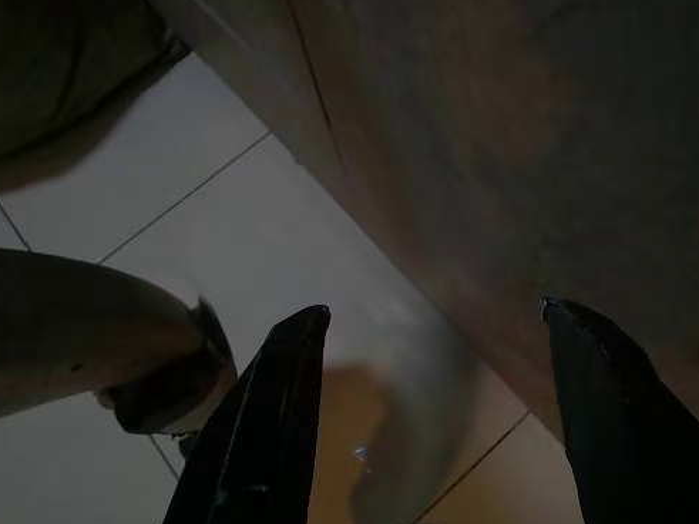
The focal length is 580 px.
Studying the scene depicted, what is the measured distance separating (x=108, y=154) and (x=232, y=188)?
21.4 centimetres

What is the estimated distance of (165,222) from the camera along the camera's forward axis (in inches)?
34.09

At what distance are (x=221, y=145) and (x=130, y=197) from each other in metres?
0.15

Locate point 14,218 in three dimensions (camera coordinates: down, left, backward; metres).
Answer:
(-0.067, 0.500, -0.905)

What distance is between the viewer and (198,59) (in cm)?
95.4

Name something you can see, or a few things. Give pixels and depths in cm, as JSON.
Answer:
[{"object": "tiled floor", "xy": [148, 229], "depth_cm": 86.6}]

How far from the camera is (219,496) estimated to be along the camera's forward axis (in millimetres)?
71

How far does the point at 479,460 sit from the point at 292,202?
0.43 metres

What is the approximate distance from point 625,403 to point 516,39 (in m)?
0.15

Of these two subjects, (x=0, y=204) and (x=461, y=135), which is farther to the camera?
(x=0, y=204)

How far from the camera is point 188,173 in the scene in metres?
0.89

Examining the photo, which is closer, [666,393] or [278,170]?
[666,393]

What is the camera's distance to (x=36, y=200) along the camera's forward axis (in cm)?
91.1

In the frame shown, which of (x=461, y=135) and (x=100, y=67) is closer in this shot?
(x=461, y=135)

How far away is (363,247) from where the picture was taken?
798 millimetres

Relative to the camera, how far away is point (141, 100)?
3.101 ft

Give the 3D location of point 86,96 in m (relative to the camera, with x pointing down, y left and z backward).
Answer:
(-0.255, 0.401, -0.905)

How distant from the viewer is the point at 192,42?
34.45 inches
